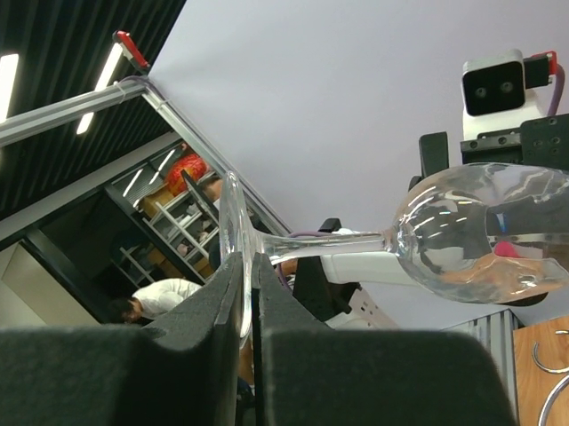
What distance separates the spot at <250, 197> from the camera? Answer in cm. 92.5
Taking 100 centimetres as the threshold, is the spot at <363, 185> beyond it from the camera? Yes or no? no
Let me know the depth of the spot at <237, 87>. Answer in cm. 82.0
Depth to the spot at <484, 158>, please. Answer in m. 0.320
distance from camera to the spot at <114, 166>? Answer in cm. 451.5
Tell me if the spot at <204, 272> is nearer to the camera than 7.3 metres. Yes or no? yes
